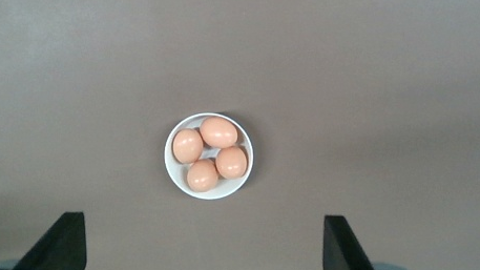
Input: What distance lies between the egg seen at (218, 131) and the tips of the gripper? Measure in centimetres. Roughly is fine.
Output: Around 38 cm
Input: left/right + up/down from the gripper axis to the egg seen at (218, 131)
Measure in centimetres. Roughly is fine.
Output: 1 cm to the left; 6 cm down
